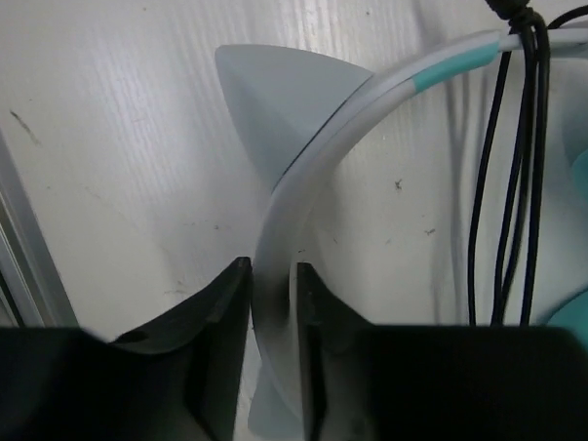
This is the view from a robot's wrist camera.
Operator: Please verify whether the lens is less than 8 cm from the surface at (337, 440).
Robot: yes
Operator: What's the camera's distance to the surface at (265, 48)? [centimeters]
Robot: approx. 14.7 cm
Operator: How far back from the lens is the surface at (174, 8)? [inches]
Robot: approx. 5.7 in
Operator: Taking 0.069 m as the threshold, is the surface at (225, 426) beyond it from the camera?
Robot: yes
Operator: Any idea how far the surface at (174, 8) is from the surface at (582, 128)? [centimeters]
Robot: approx. 16.8 cm
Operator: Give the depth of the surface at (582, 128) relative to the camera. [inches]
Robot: approx. 6.1 in
